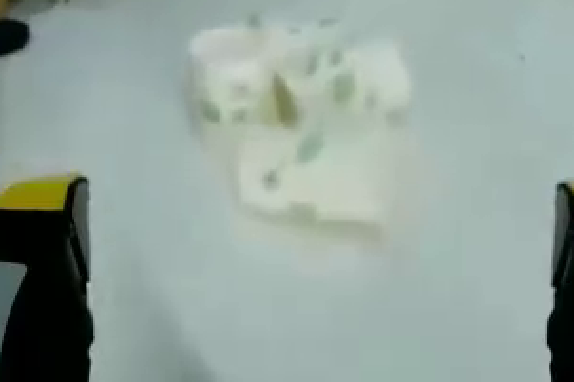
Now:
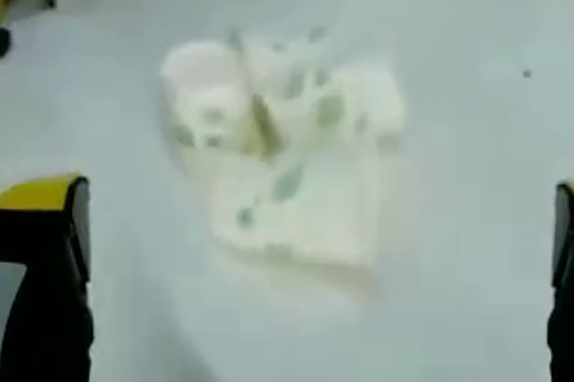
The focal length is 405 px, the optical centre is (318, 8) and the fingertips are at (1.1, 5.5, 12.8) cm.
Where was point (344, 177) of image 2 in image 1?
[357, 147]
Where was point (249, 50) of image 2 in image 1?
[269, 32]
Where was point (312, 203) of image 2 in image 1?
[330, 168]
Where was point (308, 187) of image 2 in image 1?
[327, 153]
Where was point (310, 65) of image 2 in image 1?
[324, 47]
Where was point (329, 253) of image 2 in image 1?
[346, 212]
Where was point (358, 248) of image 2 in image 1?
[372, 208]
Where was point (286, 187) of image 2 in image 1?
[309, 149]
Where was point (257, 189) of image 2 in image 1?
[283, 151]
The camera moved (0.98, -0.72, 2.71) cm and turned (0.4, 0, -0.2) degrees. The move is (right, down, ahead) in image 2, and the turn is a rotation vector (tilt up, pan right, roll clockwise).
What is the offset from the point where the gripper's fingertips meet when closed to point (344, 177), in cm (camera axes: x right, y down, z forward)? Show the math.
Match in image 1: (357, 147)
Lens distortion: too large to triangulate
Estimated depth: about 17.8 cm
Right of the camera: about 1.2 cm
Down from the camera: about 8.0 cm
From the fingertips = (right, down, depth) - fingertips = (1.2, 8.0, 17.8) - (1.1, 5.5, 12.8) = (0.1, 2.5, 5.0) cm
Is that point where the fingertips would close? no
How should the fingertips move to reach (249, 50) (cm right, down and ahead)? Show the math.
Match in image 1: (269, 32)
Lens distortion: small
With the camera's turn undone = (269, 32) rotated by (-0.4, 0, 0.2) degrees = (269, 35)
Parallax in x = 269 - 249 = 20 px
Pixels from centre = 269 - 318 = -49 px
Depth = (focal length * move right - pixels from centre * move ahead) / parallax = (405 * 0.98 - (-49) * 2.71) / 20 = (396.9 - (-132.79)) / 20 = 529.69 / 20 = 26.5 cm
Right of the camera = (x - centre x) * depth / focal length = (249 - 318) * 26.5 / 405 = -4.5 cm
Down from the camera = (y - centre y) * depth / focal length = (50 - 8) * 26.5 / 405 = 2.7 cm
From the fingertips = (right, down, depth) - fingertips = (-4.5, 2.7, 26.5) - (1.1, 5.5, 12.8) = (-5.6, -2.8, 13.7) cm
Is that point where the fingertips would close? no
